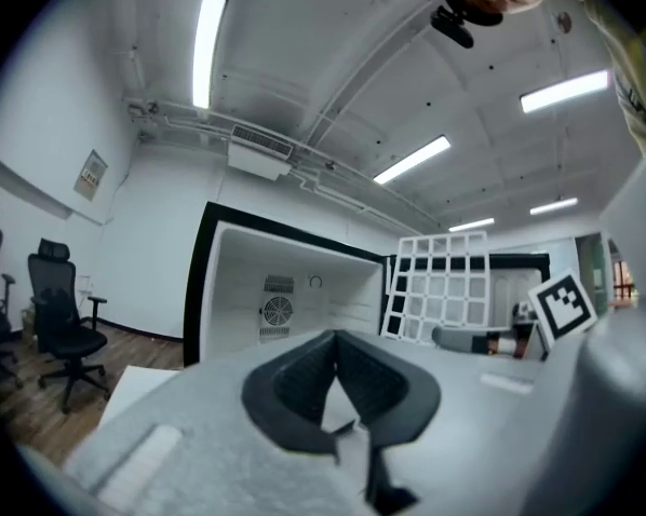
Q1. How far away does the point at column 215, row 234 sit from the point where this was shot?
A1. 0.20m.

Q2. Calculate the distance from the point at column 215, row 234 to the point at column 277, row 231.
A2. 0.09m.

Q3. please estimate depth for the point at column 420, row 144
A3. 2.20m.

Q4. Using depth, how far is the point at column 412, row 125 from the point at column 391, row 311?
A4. 2.96m.

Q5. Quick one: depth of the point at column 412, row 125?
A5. 1.91m.

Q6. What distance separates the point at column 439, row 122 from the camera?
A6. 1.70m.

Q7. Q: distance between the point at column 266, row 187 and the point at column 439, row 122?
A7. 3.08m.

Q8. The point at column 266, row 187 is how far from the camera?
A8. 2.70m.

